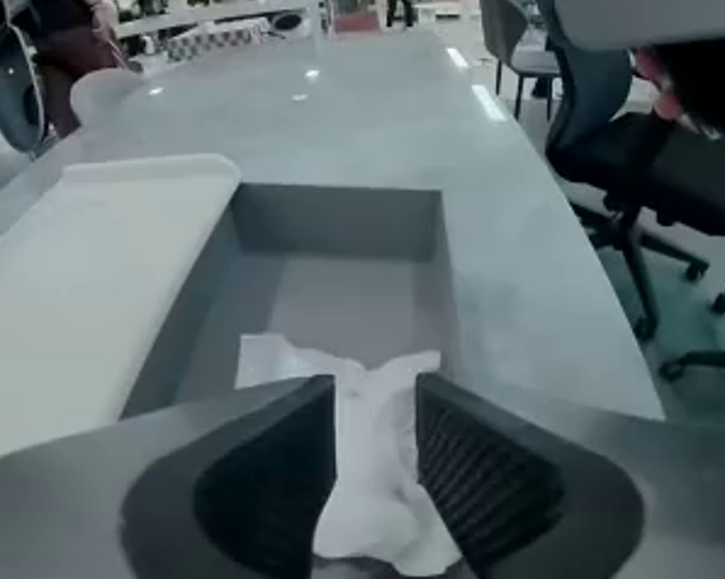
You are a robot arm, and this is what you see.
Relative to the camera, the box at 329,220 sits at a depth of 0.231 m.
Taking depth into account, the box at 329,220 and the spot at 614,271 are 1.192 m apart.
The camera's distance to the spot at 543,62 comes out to 1.202 m.
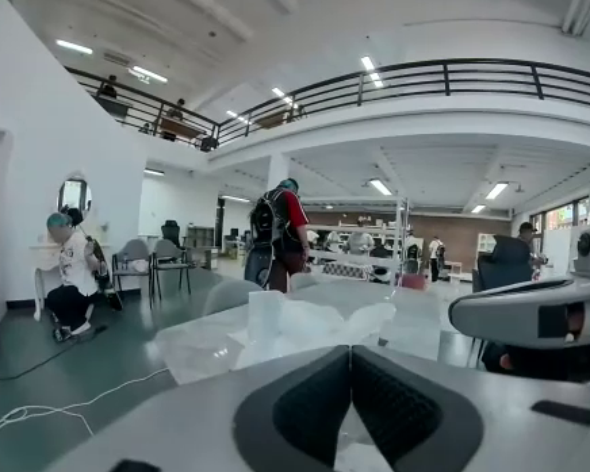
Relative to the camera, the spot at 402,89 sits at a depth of 2.221 m.
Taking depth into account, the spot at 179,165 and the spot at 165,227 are 1.300 m apart.
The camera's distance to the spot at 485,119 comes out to 1.456 m.
